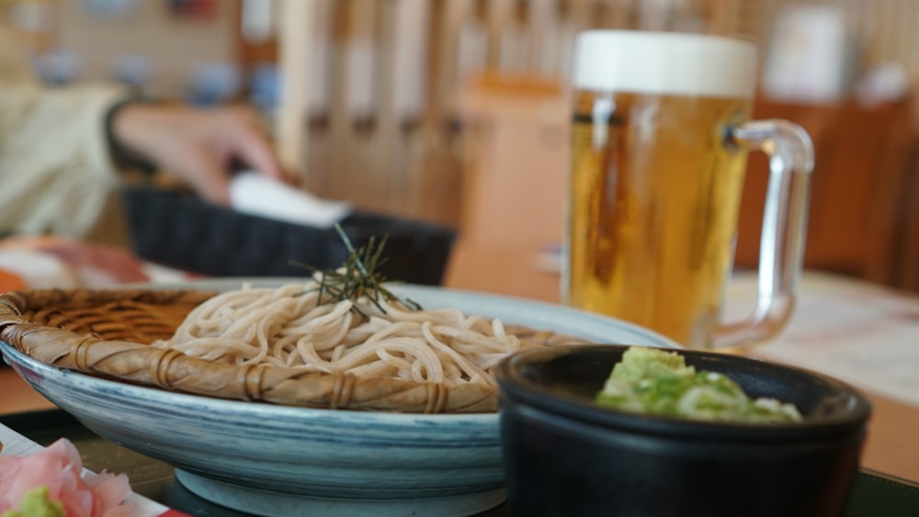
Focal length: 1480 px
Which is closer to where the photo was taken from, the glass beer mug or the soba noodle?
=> The soba noodle.
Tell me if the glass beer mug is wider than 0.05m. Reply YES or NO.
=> YES.
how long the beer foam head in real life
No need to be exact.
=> 0.09m.
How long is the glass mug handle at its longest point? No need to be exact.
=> 0.11m.
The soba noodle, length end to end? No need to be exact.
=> 0.13m.
